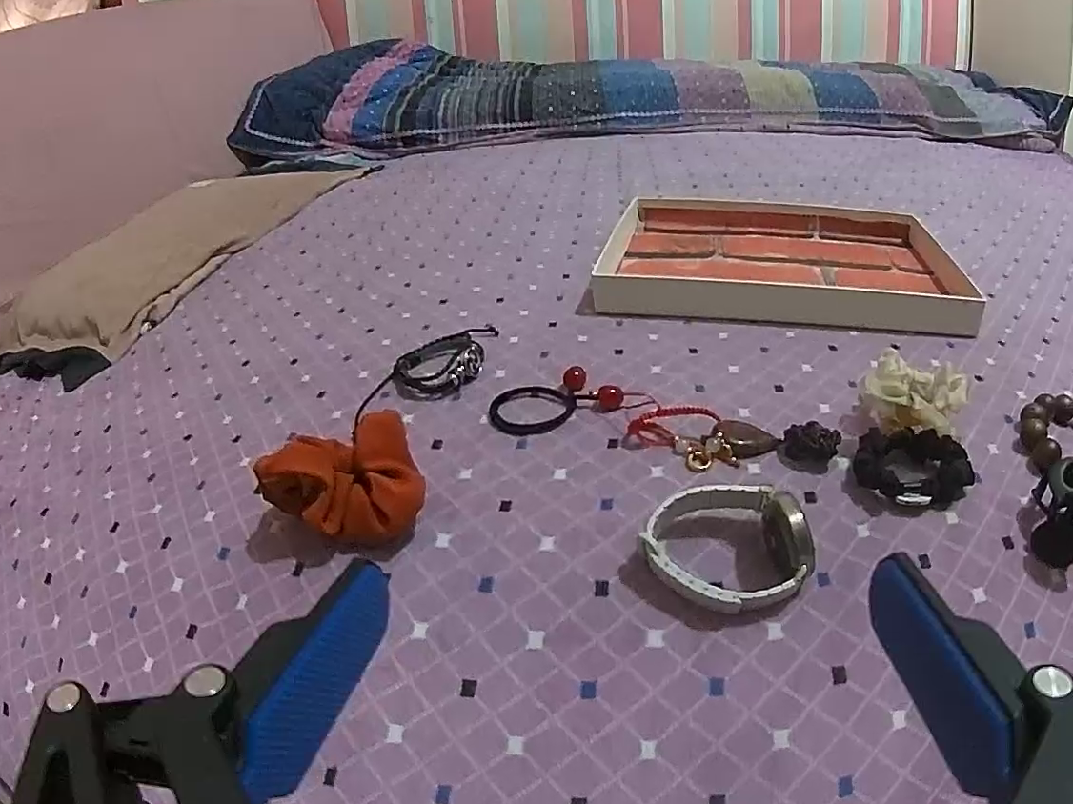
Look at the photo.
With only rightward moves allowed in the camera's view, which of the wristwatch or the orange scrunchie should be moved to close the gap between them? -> The orange scrunchie
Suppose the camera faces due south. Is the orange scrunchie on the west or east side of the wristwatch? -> East
